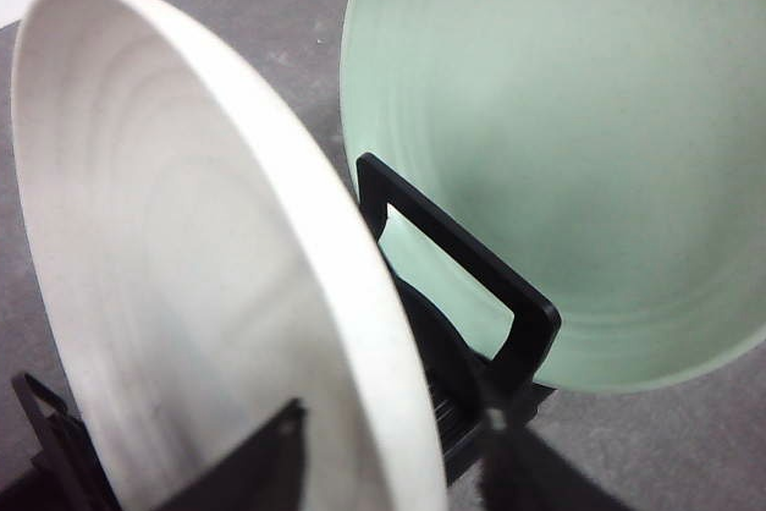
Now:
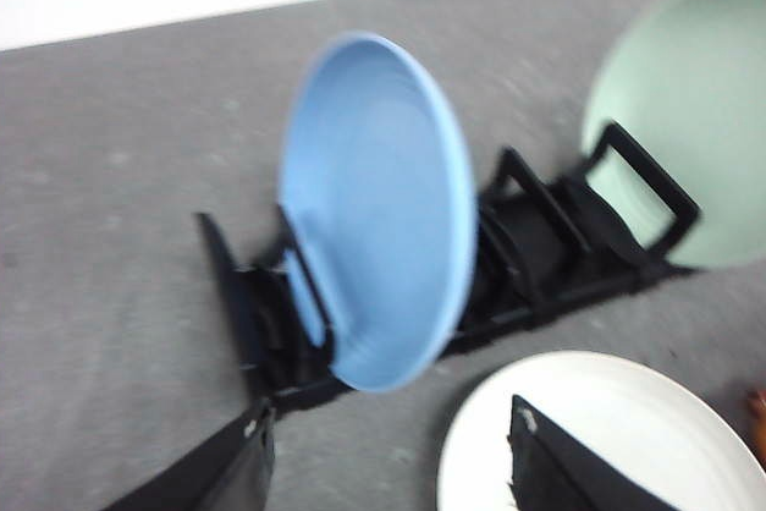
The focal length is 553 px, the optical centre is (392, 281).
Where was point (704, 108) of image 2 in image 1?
[515, 80]
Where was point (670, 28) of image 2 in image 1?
out of view
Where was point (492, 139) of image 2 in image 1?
hidden
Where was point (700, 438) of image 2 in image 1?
out of view
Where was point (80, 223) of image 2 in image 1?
out of view
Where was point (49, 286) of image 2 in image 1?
out of view
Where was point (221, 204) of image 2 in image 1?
out of view
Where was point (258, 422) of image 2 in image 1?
on the gripper
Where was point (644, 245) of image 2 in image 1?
[488, 357]
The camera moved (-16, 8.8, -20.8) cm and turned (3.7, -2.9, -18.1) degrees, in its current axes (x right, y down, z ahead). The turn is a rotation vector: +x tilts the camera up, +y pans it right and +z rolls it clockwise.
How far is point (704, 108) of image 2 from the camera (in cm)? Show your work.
In image 1: (515, 80)
Lens distortion: small
With the camera's turn undone = (515, 80) rotated by (-3.7, 2.9, 18.1) degrees = (593, 168)
Parallax in x = 593 − 704 = -111 px
Pixels from centre = 593 − 392 = 201 px
Depth = (focal length × move right − pixels from centre × move ahead) ÷ parallax = (553 × (-16) − 201 × (-20.8)) ÷ (-111) = (-8848 − (-4180.8)) ÷ (-111) = -4667.2 ÷ (-111) = 42.0 cm
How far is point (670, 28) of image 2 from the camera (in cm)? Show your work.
In image 1: out of view, so can't triangulate
Estimated depth ≈ 42.7 cm
